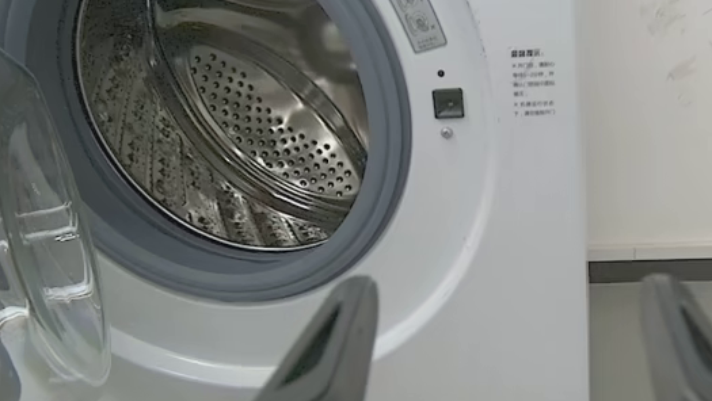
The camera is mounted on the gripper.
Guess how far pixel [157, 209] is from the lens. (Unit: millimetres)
701 millimetres
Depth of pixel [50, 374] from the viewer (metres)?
0.374 metres
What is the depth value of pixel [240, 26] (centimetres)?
93.4 centimetres
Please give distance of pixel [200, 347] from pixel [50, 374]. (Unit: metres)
0.290 metres
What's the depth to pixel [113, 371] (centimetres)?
67.9 centimetres
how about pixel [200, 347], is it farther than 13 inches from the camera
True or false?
True
